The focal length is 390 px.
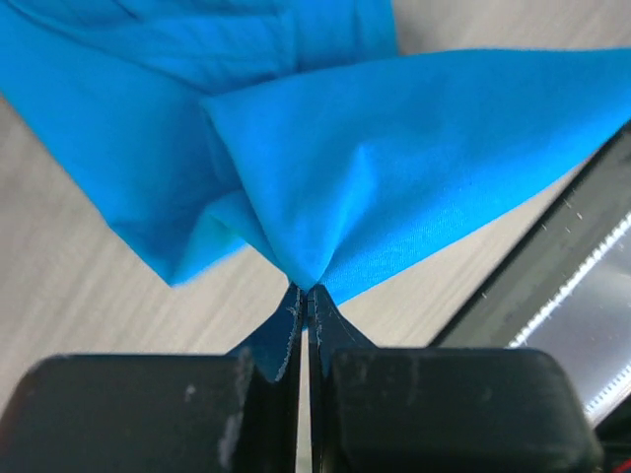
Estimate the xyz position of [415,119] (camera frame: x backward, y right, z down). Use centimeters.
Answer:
(-15.5, 4.0, -4.8)

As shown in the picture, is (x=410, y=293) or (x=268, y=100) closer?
(x=268, y=100)

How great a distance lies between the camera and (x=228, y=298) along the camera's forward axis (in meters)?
0.282

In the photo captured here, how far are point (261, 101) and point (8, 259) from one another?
169mm

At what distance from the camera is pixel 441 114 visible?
154mm

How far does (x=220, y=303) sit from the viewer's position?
282 millimetres

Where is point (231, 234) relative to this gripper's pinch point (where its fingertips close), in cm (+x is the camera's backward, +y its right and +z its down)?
(-5.1, -4.1, -2.1)

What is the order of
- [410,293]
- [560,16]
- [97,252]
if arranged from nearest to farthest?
[97,252] < [560,16] < [410,293]

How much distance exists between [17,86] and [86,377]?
0.659ft

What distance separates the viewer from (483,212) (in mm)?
147

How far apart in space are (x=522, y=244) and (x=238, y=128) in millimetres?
334

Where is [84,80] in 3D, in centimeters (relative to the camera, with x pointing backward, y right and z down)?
(-18.3, -11.1, -7.6)

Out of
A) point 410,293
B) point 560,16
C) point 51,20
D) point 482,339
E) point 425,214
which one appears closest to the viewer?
point 425,214

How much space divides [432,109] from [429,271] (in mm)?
220

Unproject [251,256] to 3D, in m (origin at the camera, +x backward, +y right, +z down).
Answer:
(-0.274, -0.046, 0.013)

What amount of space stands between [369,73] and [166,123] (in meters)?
0.107

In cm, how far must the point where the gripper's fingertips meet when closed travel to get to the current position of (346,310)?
19.5

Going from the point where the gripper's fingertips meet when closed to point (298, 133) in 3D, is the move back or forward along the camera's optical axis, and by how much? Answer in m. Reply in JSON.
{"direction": "forward", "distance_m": 0.019}

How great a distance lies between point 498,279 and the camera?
403 millimetres

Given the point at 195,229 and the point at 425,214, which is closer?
the point at 425,214

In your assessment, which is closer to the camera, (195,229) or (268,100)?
(268,100)

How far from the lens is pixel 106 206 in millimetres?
211

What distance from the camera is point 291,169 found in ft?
0.512

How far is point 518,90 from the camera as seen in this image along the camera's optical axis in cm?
15.5

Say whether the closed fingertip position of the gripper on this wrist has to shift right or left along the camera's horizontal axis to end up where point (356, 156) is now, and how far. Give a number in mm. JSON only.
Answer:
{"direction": "right", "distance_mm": 19}

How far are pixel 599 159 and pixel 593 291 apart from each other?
196 millimetres

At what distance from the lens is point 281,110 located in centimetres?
17.4
